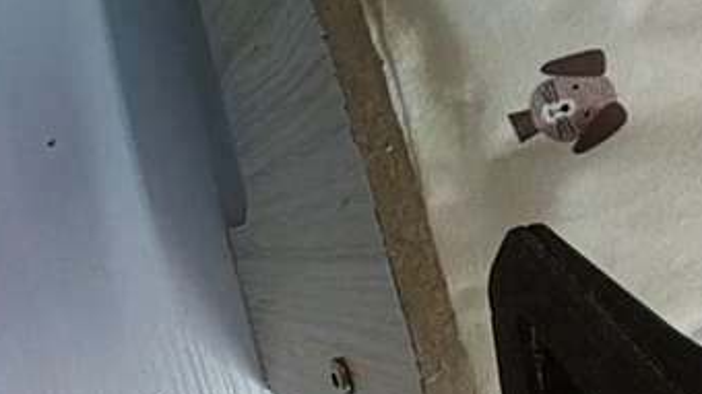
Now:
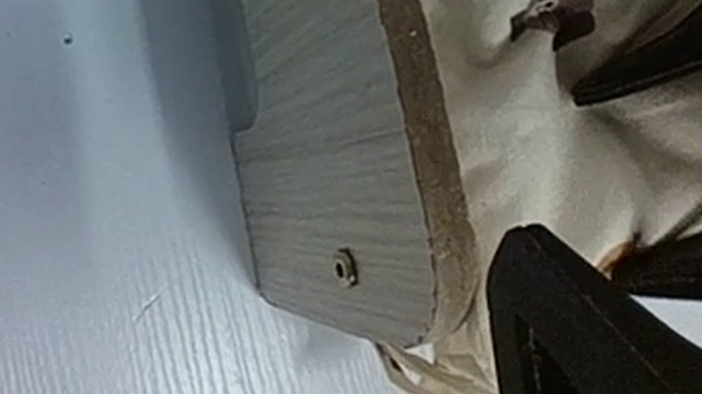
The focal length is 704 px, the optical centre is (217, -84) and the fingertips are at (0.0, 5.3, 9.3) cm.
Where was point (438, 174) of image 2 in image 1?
[424, 295]
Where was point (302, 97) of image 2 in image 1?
[286, 203]
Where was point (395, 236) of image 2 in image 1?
[385, 354]
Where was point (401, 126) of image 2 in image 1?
[381, 248]
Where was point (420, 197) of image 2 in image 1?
[405, 320]
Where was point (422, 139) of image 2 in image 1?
[404, 260]
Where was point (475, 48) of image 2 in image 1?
[471, 150]
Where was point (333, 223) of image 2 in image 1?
[327, 331]
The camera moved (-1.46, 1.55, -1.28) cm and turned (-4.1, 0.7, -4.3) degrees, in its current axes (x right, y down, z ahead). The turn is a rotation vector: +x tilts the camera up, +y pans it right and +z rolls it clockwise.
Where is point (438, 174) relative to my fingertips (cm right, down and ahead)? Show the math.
In image 1: (424, 295)
Lens distortion: too large to triangulate
Estimated depth ≈ 15.3 cm
Right of the camera ≈ 5.2 cm
Down from the camera ≈ 6.1 cm
Offset = (right, down, depth) - fingertips = (5.2, 6.1, 15.3) - (0.0, 5.3, 9.3) = (5.2, 0.8, 6.0) cm
Is that point where the fingertips would close? no
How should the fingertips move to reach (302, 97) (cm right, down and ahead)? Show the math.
In image 1: (286, 203)
Lens distortion: too large to triangulate
Estimated depth ≈ 21.6 cm
Right of the camera ≈ 2.7 cm
Down from the camera ≈ 5.7 cm
Offset = (right, down, depth) - fingertips = (2.7, 5.7, 21.6) - (0.0, 5.3, 9.3) = (2.7, 0.4, 12.3) cm
Is that point where the fingertips would close? no
